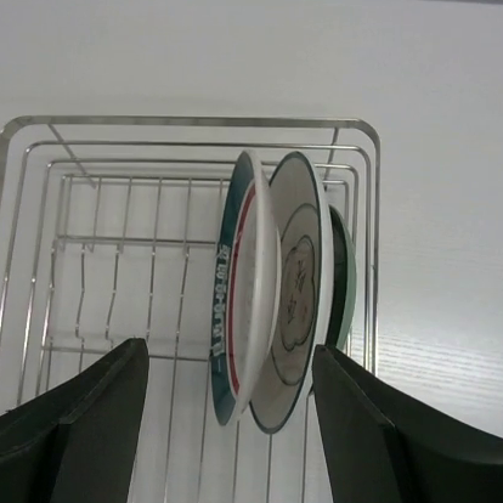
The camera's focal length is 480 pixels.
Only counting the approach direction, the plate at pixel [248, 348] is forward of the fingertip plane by 7 cm.
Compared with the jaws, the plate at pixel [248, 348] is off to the right.
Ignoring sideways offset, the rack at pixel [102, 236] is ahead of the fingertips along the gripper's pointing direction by 27 cm.
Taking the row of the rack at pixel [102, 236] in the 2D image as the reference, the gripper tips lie below it.
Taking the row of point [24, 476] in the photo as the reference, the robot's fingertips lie above it.
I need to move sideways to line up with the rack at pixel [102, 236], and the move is 13 cm left.
